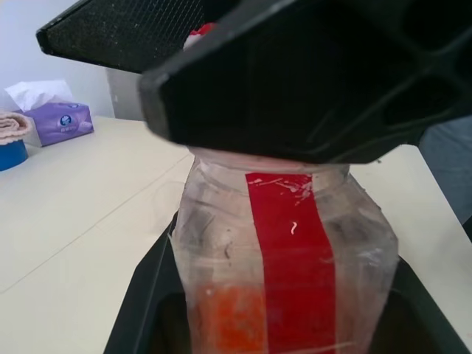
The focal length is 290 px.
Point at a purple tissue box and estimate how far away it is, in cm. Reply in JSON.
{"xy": [60, 122], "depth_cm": 58.2}
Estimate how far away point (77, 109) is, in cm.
60.8
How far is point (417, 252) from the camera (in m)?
0.284
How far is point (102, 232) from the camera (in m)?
0.320
